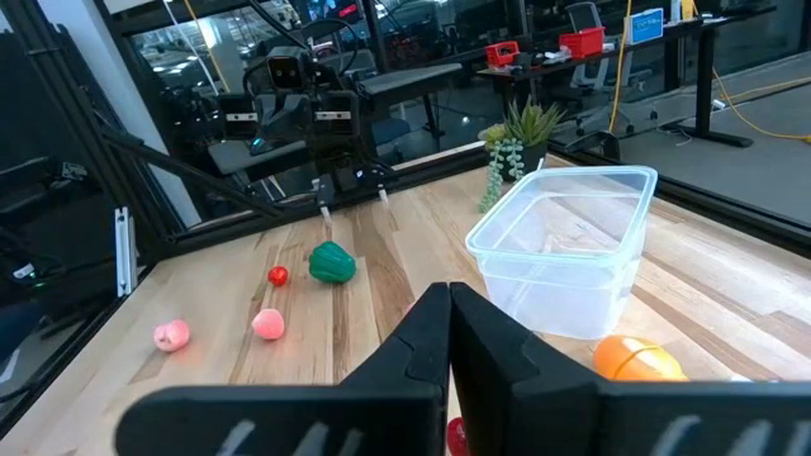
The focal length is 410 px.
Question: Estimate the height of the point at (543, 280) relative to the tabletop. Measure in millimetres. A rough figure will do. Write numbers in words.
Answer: Sixty-five millimetres.

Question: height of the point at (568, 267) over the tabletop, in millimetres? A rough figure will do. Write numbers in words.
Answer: Eighty-one millimetres.

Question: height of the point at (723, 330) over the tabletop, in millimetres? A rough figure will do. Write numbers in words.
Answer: Zero millimetres.

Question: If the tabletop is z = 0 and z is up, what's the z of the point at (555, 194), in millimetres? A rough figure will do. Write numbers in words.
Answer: Fifty-seven millimetres.

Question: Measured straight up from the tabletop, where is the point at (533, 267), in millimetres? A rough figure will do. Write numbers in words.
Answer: Seventy-seven millimetres.

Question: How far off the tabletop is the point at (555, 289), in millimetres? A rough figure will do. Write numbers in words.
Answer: Fifty-seven millimetres.

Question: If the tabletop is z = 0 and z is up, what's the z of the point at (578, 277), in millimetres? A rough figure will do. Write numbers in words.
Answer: Seventy-three millimetres.

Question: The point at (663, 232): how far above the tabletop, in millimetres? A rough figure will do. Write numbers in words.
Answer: Zero millimetres.

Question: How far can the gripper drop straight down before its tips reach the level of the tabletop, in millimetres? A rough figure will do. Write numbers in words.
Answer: One hundred seventy-eight millimetres.

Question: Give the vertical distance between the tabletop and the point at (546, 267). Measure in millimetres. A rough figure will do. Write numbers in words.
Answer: Seventy-nine millimetres.

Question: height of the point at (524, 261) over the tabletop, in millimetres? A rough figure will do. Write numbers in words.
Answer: Eighty-three millimetres.

